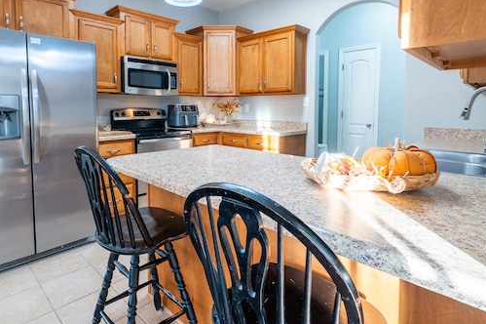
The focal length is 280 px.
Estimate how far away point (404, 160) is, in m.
0.860
